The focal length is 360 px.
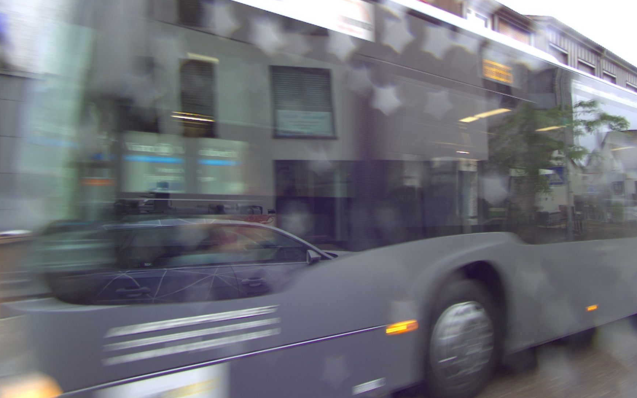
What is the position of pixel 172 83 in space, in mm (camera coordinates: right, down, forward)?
(-638, -485, 1601)

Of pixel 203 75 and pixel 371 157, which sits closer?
pixel 203 75

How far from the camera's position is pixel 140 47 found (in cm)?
142

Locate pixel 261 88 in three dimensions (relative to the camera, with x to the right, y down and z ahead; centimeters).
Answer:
(-32, -60, 207)

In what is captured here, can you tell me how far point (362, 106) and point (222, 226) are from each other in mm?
1123

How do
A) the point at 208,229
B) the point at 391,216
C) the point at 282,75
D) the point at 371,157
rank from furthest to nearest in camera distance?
the point at 391,216 → the point at 208,229 → the point at 371,157 → the point at 282,75

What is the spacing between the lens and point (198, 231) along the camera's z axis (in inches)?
94.4

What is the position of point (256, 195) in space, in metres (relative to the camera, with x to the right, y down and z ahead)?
(-0.36, -0.02, 2.12)

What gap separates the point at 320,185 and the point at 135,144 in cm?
110

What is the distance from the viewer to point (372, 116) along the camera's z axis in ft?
7.41

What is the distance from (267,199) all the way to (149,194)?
0.71m

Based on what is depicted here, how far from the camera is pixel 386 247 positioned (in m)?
2.31

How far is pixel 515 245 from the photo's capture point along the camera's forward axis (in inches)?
114

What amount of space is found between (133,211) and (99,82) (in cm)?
53

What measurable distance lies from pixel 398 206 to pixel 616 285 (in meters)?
2.70

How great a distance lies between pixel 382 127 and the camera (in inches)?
86.3

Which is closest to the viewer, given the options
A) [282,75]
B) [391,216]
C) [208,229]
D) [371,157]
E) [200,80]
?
[200,80]

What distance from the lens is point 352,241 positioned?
6.99ft

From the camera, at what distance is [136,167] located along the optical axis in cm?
158

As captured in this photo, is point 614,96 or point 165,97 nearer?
point 165,97

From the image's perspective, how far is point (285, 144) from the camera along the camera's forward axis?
2.26 metres

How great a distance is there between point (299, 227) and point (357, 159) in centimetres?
61

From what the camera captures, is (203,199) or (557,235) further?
(557,235)
